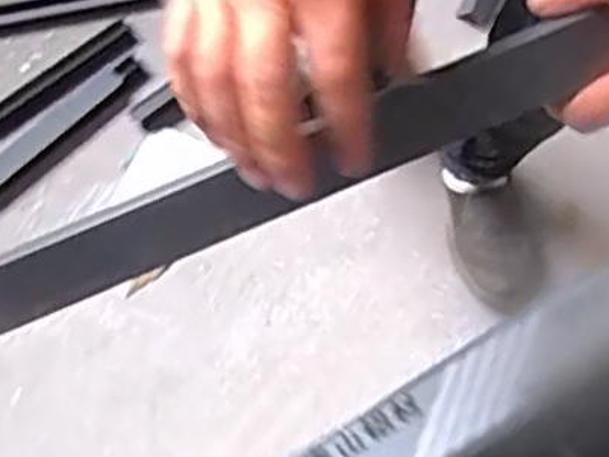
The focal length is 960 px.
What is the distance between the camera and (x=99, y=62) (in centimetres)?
126.1

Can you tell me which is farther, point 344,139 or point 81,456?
point 81,456

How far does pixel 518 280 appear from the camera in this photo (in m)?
1.228

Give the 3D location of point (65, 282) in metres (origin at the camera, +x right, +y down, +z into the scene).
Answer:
(-0.113, 0.026, 0.451)

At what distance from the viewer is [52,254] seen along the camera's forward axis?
17.65 inches

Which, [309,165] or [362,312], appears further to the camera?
[362,312]

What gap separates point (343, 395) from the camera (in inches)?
46.25

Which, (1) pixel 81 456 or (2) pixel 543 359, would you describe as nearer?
(2) pixel 543 359

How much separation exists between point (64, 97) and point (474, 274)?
1.888 ft

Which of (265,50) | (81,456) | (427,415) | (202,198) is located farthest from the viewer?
(81,456)

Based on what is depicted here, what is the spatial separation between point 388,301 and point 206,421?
0.271 metres

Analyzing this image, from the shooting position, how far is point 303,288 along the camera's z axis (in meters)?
1.201

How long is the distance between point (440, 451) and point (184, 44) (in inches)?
10.78

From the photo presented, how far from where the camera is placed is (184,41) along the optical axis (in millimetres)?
401

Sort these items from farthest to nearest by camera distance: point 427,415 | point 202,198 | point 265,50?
point 427,415 → point 202,198 → point 265,50

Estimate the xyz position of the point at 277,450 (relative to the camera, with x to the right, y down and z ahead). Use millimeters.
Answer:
(-32, 267, 1145)

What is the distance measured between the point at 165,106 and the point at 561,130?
1.680 feet

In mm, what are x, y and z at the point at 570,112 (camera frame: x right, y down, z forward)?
(124, -54, 455)

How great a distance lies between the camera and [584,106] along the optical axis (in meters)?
0.453

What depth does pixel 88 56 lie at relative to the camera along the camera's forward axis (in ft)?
4.147

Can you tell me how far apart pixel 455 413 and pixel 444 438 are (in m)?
0.015

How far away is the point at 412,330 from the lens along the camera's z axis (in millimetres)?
1205

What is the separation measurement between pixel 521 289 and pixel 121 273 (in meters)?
0.854
